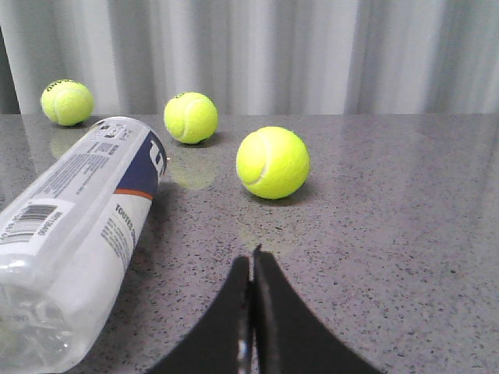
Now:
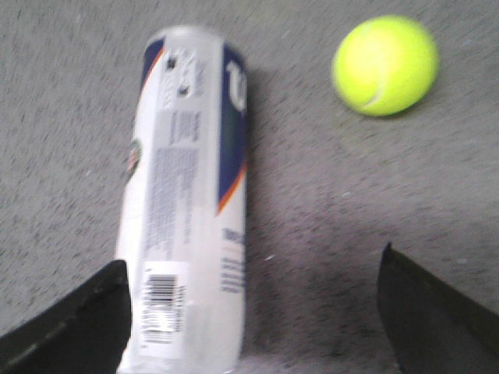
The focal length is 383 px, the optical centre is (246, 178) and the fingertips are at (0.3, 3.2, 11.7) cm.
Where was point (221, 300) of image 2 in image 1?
[97, 240]
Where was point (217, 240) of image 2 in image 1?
[108, 205]
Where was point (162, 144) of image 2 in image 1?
[80, 152]
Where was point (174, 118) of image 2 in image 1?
[96, 144]
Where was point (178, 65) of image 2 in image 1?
[110, 128]
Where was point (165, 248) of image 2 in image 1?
[54, 193]
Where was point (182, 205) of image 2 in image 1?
[83, 176]
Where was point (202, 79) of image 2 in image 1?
[127, 135]
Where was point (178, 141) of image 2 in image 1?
[93, 152]
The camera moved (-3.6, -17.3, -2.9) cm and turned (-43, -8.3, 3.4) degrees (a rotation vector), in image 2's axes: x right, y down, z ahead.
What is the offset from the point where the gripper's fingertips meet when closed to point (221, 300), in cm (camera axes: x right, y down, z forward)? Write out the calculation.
Same point in image 1: (97, 240)
Lens distortion: small
Corrected for the turn = (97, 240) rotated by (43, 8.3, -3.4) degrees = (135, -65)
Parallax in y = -65 - 300 = -365 px
Pixels from centre = -65 - 178 = -243 px
Depth = (focal length · move down - pixels from centre · move ahead) / parallax = (383 · (-17.3) - (-243) · (-2.9)) / (-365) = (-6625.9 - 704.7) / (-365) = -7330.6 / (-365) = 20.1 cm
Right of the camera = (x - centre x) · depth / focal length = (221 - 246) · 20.1 / 383 = -1.3 cm
Down from the camera = (y - centre y) · depth / focal length = (300 - 178) · 20.1 / 383 = 6.4 cm
From the fingertips = (right, down, depth) - fingertips = (-1.3, 6.4, 20.1) - (0.3, 3.2, 11.7) = (-1.6, 3.2, 8.4) cm
Is that point where the fingertips would close? no
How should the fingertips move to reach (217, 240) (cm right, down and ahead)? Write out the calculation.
Same point in image 1: (108, 205)
Lens distortion: small
Corrected for the turn = (108, 205) rotated by (43, 8.3, -3.4) degrees = (135, -115)
Parallax in y = -115 - 240 = -355 px
Pixels from centre = -115 - 178 = -293 px
Depth = (focal length · move down - pixels from centre · move ahead) / parallax = (383 · (-17.3) - (-293) · (-2.9)) / (-355) = (-6625.9 - 849.7) / (-355) = -7475.6 / (-355) = 21.1 cm
Right of the camera = (x - centre x) · depth / focal length = (217 - 246) · 21.1 / 383 = -1.6 cm
Down from the camera = (y - centre y) · depth / focal length = (240 - 178) · 21.1 / 383 = 3.4 cm
From the fingertips = (right, down, depth) - fingertips = (-1.6, 3.4, 21.1) - (0.3, 3.2, 11.7) = (-1.9, 0.2, 9.4) cm
Is that point where the fingertips would close? no
